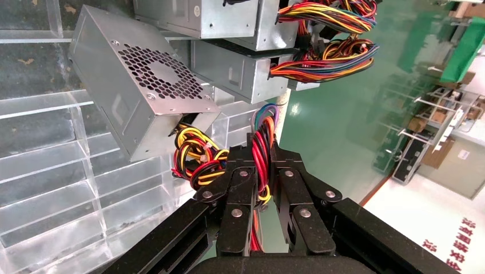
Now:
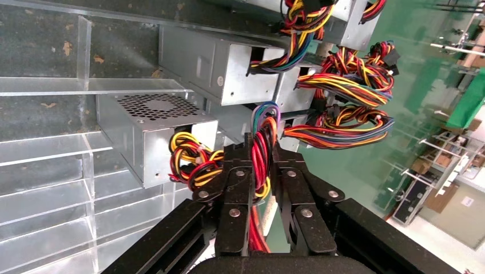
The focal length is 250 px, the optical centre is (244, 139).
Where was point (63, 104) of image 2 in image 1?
[41, 60]
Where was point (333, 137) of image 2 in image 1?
[319, 68]
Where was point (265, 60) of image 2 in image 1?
out of view
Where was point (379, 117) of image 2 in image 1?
[364, 46]
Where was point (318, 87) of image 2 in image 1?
[300, 17]
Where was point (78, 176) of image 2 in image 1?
[71, 138]
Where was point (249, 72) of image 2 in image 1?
[226, 2]
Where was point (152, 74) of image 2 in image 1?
hidden
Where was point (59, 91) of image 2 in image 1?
[33, 38]
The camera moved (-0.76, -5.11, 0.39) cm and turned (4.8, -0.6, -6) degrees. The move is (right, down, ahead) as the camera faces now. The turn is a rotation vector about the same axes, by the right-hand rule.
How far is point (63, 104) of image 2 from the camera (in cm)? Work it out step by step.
Match in image 1: (41, 60)
Lens distortion: small
With the camera's turn undone = (41, 60) rotated by (-4.8, 0.6, 6) degrees = (58, 63)
Parallax in y = 63 - 104 = -41 px
Pixels from centre = 63 - 139 = -76 px
Depth = (focal length * move down - pixels from centre * move ahead) / parallax = (250 * (-5.11) - (-76) * 0.39) / (-41) = (-1277.5 - (-29.64)) / (-41) = -1247.86 / (-41) = 30.4 cm
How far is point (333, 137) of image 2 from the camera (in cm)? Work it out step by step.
Match in image 1: (319, 68)
Lens distortion: small
With the camera's turn undone = (319, 68) rotated by (-4.8, 0.6, 6) degrees = (326, 98)
Parallax in y = 98 - 137 = -39 px
Pixels from centre = 98 - 139 = -41 px
Depth = (focal length * move down - pixels from centre * move ahead) / parallax = (250 * (-5.11) - (-41) * 0.39) / (-39) = (-1277.5 - (-15.99)) / (-39) = -1261.51 / (-39) = 32.3 cm
